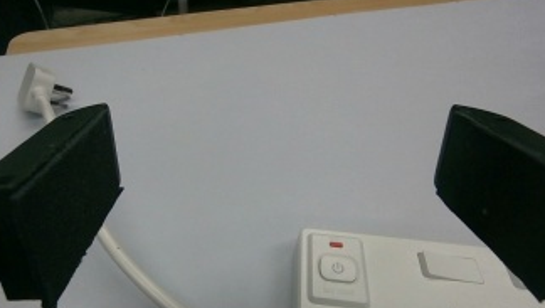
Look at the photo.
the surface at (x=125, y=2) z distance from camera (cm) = 183.5
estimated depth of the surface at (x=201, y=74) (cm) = 36.6
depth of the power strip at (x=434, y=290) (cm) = 19.3
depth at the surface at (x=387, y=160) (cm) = 29.1
